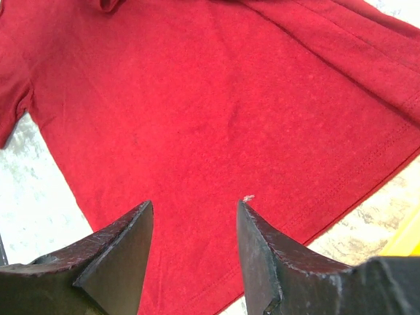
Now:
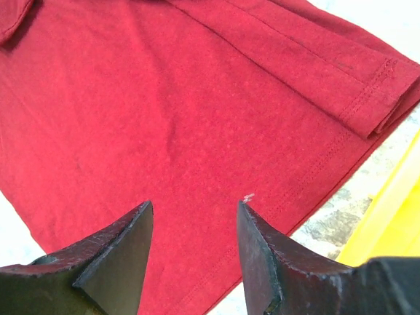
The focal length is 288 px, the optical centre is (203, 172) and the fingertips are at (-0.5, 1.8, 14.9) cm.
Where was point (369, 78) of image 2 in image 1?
out of view
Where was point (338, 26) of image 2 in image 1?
[404, 30]
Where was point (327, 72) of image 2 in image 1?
[391, 67]
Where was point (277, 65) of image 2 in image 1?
[343, 61]
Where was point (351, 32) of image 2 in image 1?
[416, 35]
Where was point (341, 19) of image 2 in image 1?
[407, 23]
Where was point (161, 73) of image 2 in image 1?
[229, 63]
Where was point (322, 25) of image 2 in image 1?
[389, 28]
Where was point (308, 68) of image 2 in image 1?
[374, 64]
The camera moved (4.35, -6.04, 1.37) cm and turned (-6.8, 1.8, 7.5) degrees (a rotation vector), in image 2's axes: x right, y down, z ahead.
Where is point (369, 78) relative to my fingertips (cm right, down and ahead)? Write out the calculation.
In image 1: out of view, so can't triangulate
Estimated depth ≈ 21.1 cm
Right of the camera ≈ 12.3 cm
Down from the camera ≈ -7.0 cm
From the fingertips = (right, down, depth) - fingertips = (12.3, -7.0, 21.1) - (-0.5, 1.8, 14.9) = (12.8, -8.8, 6.2) cm
Would the fingertips close on that exact spot? no
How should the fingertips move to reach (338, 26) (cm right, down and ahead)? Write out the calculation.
In image 1: (404, 30)
Lens distortion: small
Without the rotation = (404, 30) rotated by (6.8, -1.8, -7.5) degrees = (382, -38)
Disparity in y = -38 - 26 = -64 px
Pixels from centre = -38 - 172 = -210 px
Depth = (focal length * move down - pixels from centre * move ahead) / disparity = (288 * (-6.04) - (-210) * 1.37) / (-64) = (-1739.52 - (-287.7)) / (-64) = -1451.82 / (-64) = 22.7 cm
Right of the camera ≈ 10.7 cm
Down from the camera ≈ -11.7 cm
From the fingertips = (right, down, depth) - fingertips = (10.7, -11.7, 22.7) - (-0.5, 1.8, 14.9) = (11.2, -13.5, 7.8) cm
Would the fingertips close on that exact spot? no
